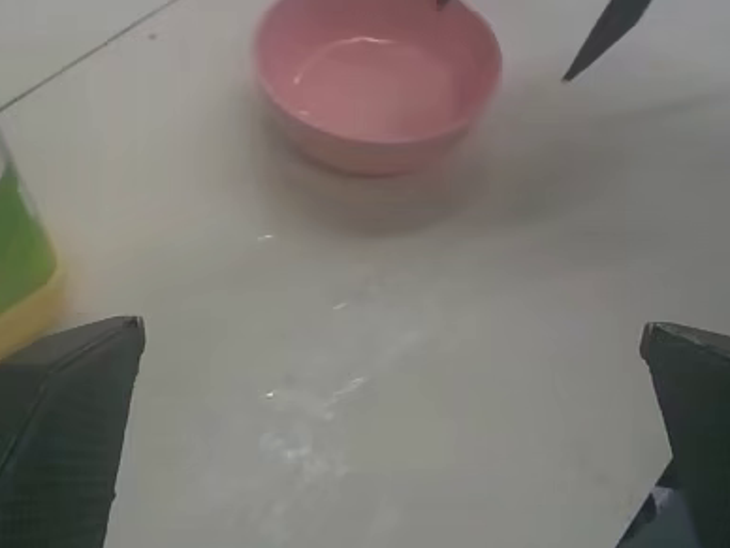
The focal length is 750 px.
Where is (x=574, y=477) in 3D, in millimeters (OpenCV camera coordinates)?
(92, 89, 327)

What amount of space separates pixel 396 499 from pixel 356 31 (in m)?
0.275

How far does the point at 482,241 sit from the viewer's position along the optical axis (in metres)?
0.380

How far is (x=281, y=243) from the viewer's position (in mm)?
377

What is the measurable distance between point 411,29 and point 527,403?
0.233m

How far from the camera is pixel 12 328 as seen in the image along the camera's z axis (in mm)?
320

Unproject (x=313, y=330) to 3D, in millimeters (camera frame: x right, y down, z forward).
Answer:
(-25, 27, 355)

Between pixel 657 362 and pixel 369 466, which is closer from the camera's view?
pixel 657 362

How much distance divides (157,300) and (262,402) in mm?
74

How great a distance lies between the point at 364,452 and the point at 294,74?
22.5 cm

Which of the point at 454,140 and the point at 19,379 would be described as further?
the point at 454,140

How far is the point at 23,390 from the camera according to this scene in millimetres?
70

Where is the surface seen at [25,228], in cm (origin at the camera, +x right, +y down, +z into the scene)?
(-13.2, -1.8, 28.4)

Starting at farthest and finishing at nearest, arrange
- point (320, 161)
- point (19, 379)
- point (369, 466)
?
point (320, 161), point (369, 466), point (19, 379)

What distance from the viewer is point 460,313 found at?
1.185 feet

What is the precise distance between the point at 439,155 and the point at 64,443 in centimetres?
33.8

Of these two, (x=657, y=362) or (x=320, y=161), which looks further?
(x=320, y=161)

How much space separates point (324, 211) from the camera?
0.387 meters

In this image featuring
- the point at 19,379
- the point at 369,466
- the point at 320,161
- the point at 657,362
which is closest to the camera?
the point at 19,379

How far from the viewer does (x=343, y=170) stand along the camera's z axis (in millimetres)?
395

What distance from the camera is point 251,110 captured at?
419mm

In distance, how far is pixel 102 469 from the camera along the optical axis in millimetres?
84

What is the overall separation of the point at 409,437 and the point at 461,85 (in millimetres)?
207
